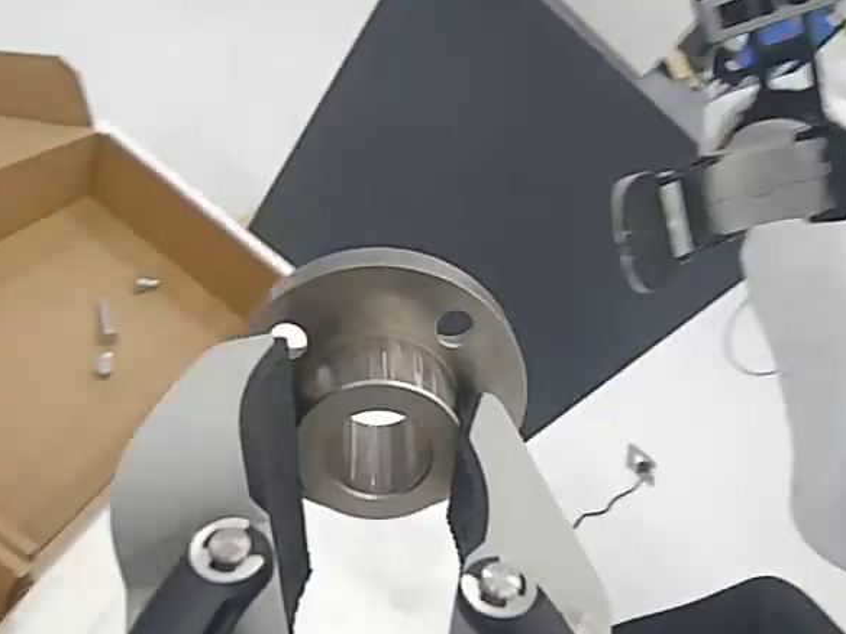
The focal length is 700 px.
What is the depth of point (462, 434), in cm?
12.3
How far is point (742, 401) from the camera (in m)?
2.955
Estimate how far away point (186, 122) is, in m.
2.003
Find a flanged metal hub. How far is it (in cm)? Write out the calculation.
Position in the image: (391, 369)
Endpoints: (356, 250), (438, 502)
Size in the image = sqrt((438 - 356)**2 + (502 - 250)**2) = 265 px
True size ~ 5.1 cm
Depth = focal length * true size / size in the image = 700 * 5.1 / 265 = 13.5 cm
